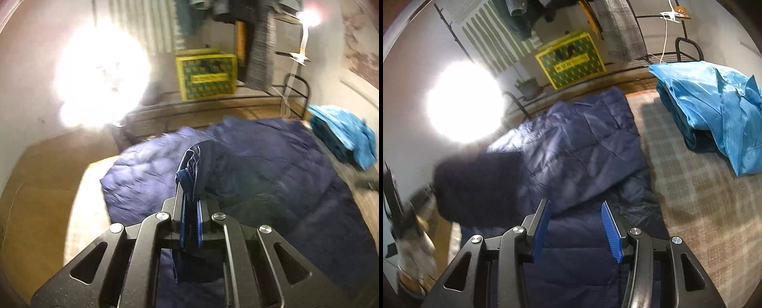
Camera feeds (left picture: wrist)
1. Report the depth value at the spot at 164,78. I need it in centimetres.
The depth is 84.6 cm.
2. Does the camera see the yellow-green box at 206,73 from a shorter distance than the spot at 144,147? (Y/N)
N
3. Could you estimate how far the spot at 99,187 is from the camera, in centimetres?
Somewhere near 37.5 cm.
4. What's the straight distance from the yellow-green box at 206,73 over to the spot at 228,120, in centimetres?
Looks like 42.1 cm.
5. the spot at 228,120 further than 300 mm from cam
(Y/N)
Y
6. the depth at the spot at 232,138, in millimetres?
Its depth is about 403 mm.
